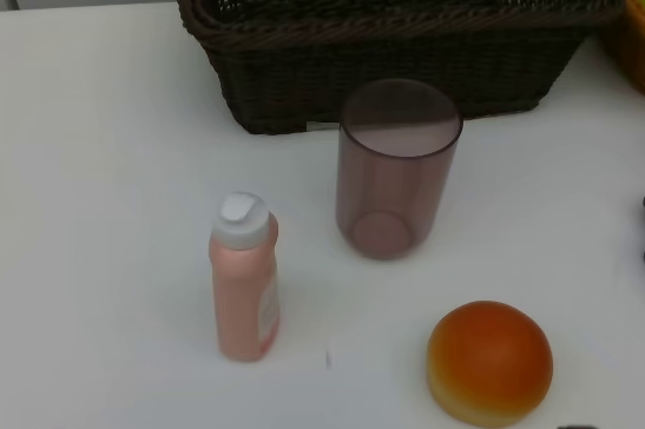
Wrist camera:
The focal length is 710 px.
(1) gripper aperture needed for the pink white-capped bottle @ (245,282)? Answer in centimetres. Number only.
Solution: 3.5
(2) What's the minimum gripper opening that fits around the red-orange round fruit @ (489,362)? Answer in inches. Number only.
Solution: 2.6
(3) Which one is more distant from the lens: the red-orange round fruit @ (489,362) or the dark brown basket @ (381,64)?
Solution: dark brown basket
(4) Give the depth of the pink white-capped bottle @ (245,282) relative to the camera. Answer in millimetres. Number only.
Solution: 352
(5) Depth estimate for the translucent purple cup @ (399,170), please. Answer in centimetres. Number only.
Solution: 38.5
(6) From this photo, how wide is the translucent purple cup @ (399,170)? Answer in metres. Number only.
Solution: 0.063
